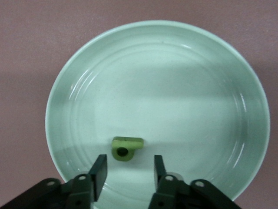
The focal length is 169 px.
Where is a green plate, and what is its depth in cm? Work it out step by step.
Position in the image: (174, 87)
Opposite edges: (45, 124), (267, 103)
Size in the image = sqrt((267 - 45)^2 + (124 - 103)^2) = 223 px
True size: about 19.2 cm
Depth = focal length * true size / size in the image = 169 * 19.2 / 223 = 14.6 cm
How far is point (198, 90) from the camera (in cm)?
16.0
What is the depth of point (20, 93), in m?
0.176
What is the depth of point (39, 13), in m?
0.155
